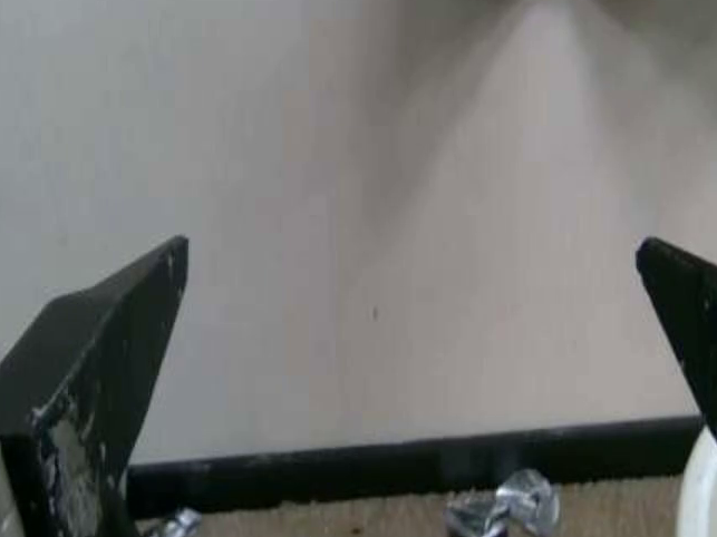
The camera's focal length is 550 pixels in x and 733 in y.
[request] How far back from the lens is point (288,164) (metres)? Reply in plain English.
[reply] Measured from the camera, point (288,164) is 0.430 metres away.
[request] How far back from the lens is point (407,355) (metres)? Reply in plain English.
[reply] Measured from the camera, point (407,355) is 0.501 metres away.
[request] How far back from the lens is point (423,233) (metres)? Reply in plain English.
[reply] Measured from the camera, point (423,233) is 0.453 metres away.
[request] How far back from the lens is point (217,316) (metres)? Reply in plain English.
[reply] Measured from the camera, point (217,316) is 0.485 metres away.
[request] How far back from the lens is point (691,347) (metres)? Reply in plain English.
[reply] Measured from the camera, point (691,347) is 0.107 metres away.
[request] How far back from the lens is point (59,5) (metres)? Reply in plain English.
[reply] Measured from the camera, point (59,5) is 0.385 metres away.
